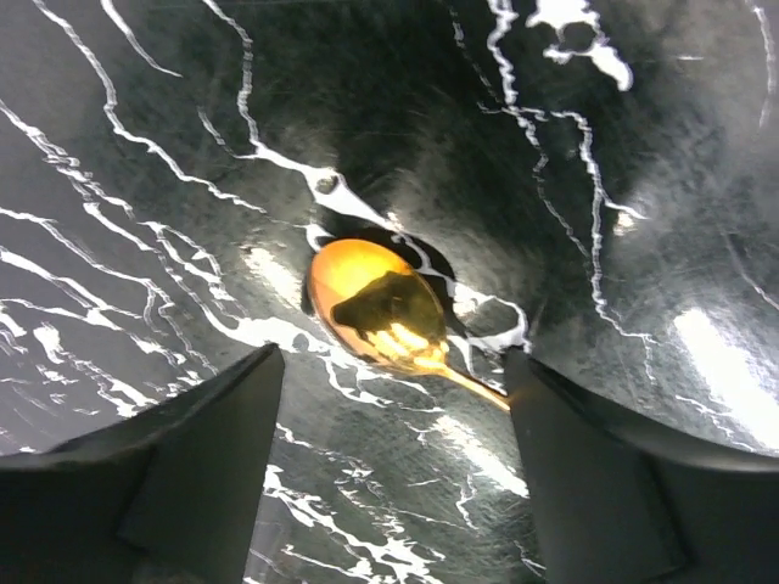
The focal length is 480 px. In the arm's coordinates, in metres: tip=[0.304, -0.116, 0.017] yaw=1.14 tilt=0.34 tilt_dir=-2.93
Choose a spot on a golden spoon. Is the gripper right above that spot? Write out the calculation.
Golden spoon: at (374, 303)
Where the gripper would land: (388, 359)
Offset right in the image ≈ -0.003 m
Offset up in the image ≈ 0.022 m
Image right, in the arm's axes = (cos(yaw), sin(yaw)) = (cos(1.14), sin(1.14)) = (0.418, 0.909)
Image up, in the arm's axes = (-sin(yaw), cos(yaw)) = (-0.909, 0.418)
Move = offset right · image right + offset up · image up = -0.003 · (0.418, 0.909) + 0.022 · (-0.909, 0.418) = (-0.021, 0.006) m
Goal = tip + move = (0.304, -0.116) + (-0.021, 0.006) = (0.283, -0.110) m
Length of the move = √((-0.021)² + 0.006²) = 0.022 m
Lined up (within 0.02 m)? 0.022 ≥ 0.02, so no
